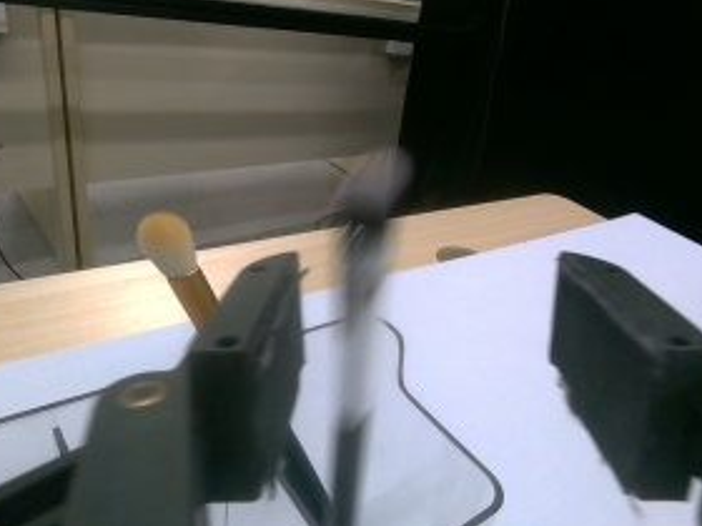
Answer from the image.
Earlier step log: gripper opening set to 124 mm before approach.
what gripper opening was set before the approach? The gripper opening was set to 124 mm.
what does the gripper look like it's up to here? Picking up or placing a brush
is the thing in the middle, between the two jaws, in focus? No, it's badly blurred.
Roughly how much farther back than the spot at 434,422 is the surface at 272,76 in cm? Something like 138 cm.
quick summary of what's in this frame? Two dark gripper jaws are around a blurry upright brush, with a tan-tipped brush to the left and a white surface and wooden tabletop behind.
